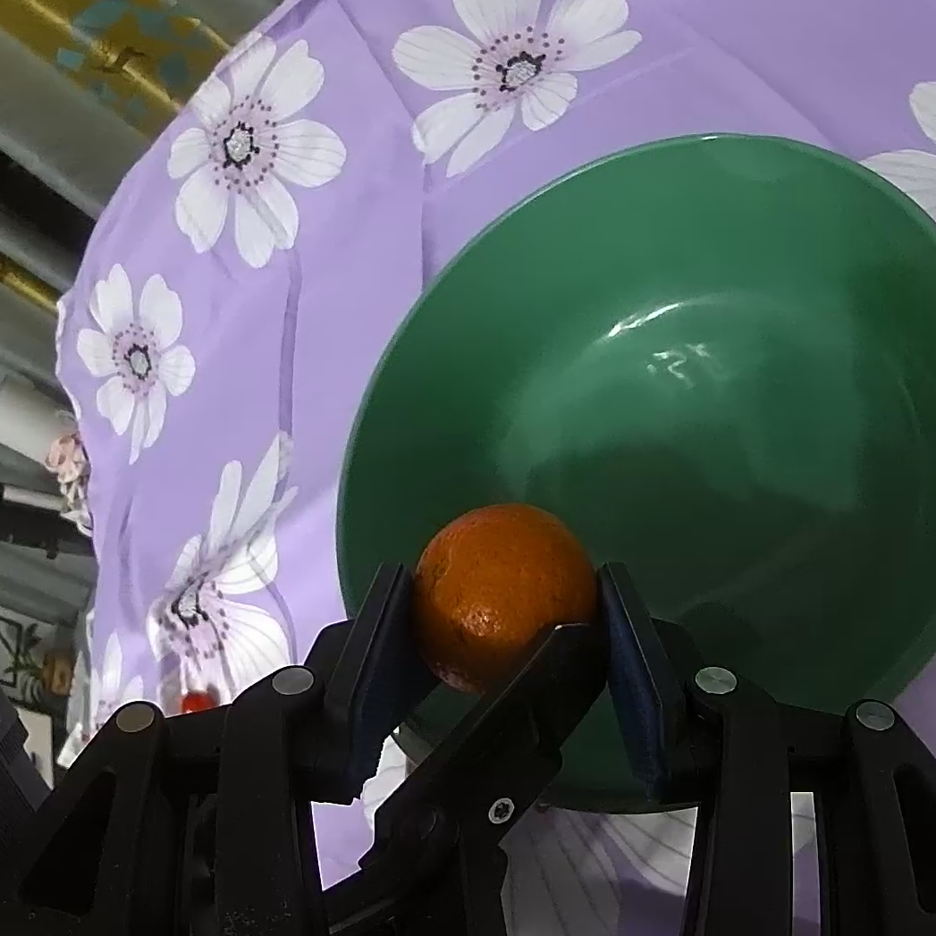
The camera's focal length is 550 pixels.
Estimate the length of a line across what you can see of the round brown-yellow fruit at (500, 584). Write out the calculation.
True size ≈ 3.7 cm
Edge pixels: (417, 639), (573, 536)
Apparent size = sqrt((573 - 417)^2 + (639 - 536)^2) = 187 px
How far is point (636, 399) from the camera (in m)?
0.207
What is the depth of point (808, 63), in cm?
24.0
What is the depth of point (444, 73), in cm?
42.3
